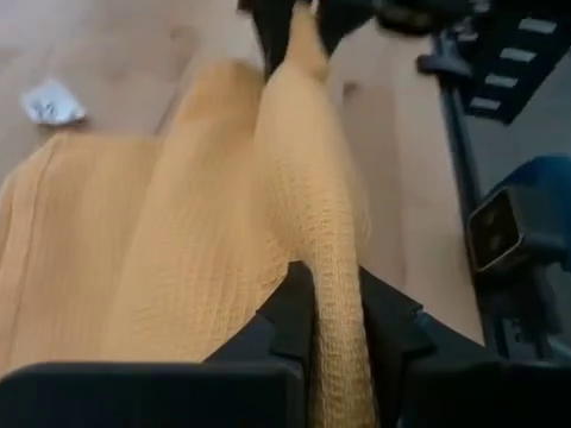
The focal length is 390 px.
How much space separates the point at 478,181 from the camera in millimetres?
322

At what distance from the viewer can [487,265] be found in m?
0.240

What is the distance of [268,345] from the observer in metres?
0.061

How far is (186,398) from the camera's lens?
3.6 centimetres

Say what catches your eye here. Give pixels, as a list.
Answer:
- thick ridge (302, 178)

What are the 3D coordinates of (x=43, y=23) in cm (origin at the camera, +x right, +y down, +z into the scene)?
(-23.7, -18.7, 37.6)

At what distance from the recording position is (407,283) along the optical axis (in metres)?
0.257

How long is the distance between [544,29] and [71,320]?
0.701m

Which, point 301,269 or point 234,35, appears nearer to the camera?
point 301,269

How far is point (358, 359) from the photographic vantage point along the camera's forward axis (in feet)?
0.254

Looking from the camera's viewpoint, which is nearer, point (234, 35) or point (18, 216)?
point (18, 216)

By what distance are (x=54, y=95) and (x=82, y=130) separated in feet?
0.160

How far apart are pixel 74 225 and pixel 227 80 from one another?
13.2 cm

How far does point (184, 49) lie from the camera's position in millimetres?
390

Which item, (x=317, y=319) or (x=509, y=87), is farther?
(x=509, y=87)

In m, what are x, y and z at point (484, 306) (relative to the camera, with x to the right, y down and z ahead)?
(0.129, 0.060, 0.248)

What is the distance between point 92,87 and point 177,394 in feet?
1.176

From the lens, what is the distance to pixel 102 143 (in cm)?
28.0
